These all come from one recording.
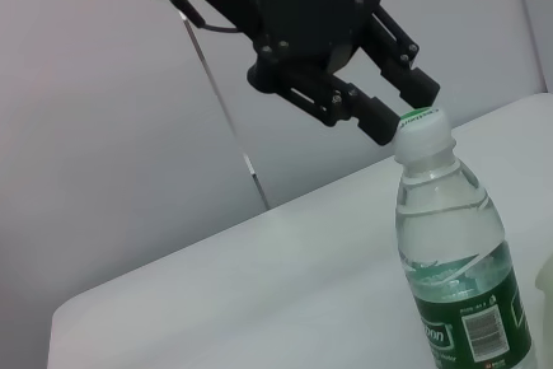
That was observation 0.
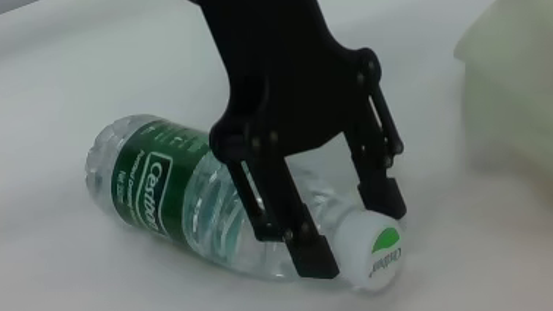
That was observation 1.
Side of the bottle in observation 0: right.
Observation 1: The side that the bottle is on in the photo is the left.
